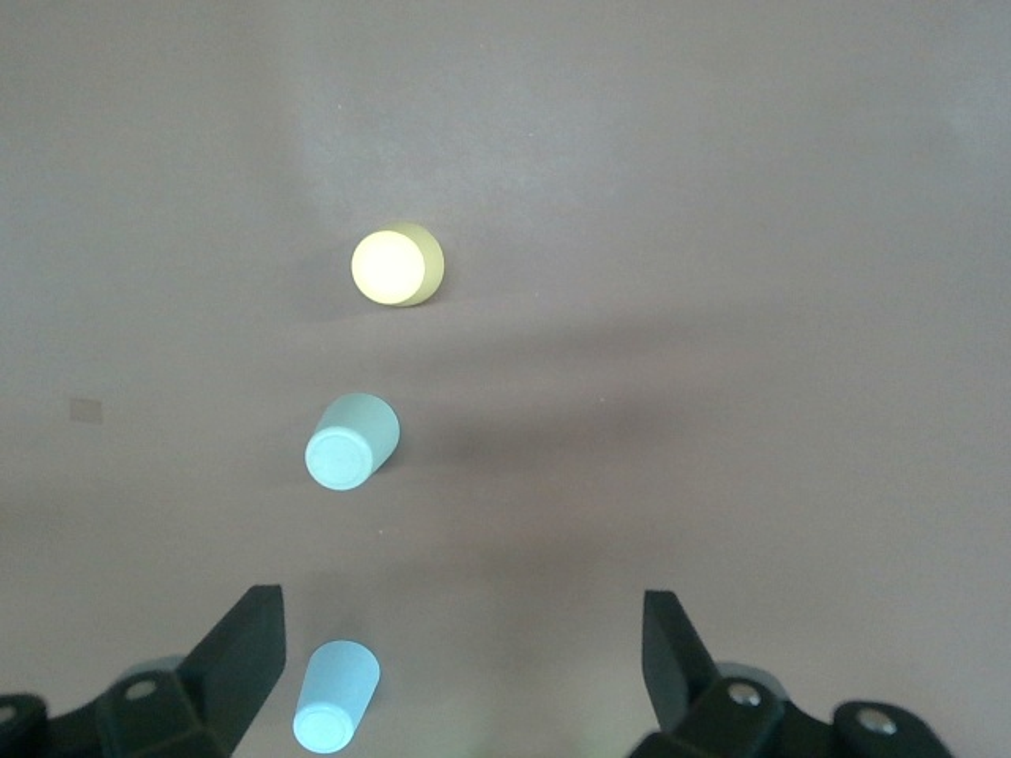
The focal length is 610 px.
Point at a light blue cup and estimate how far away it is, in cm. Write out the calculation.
Position in the image: (356, 438)
Endpoints: (324, 415), (377, 468)
Apparent size = sqrt((377 - 324)^2 + (468 - 415)^2) = 75 px
Real size: about 6.7 cm
Depth = focal length * real size / apparent size = 610 * 6.7 / 75 = 54.5 cm
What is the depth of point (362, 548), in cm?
61.4
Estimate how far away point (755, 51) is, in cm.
51.8
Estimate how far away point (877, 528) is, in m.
0.618
